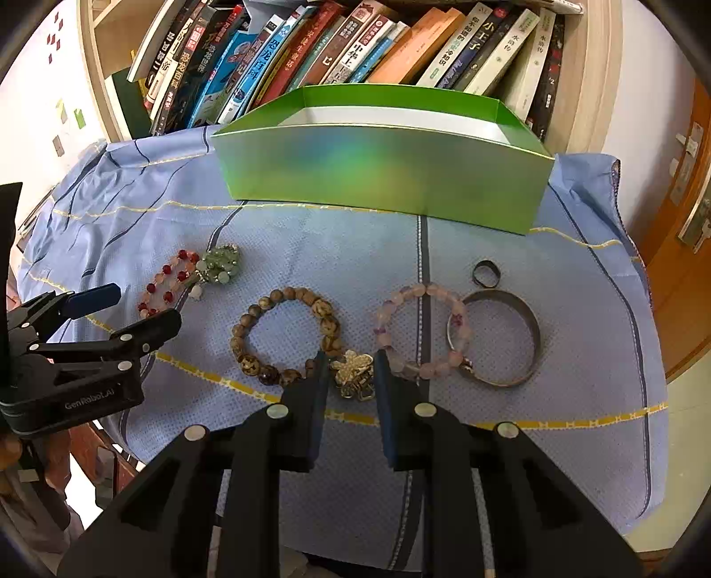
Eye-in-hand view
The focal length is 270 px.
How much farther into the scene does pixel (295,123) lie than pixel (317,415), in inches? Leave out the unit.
9.2

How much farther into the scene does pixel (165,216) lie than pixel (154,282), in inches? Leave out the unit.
2.4

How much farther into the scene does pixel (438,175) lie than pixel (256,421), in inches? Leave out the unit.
4.1

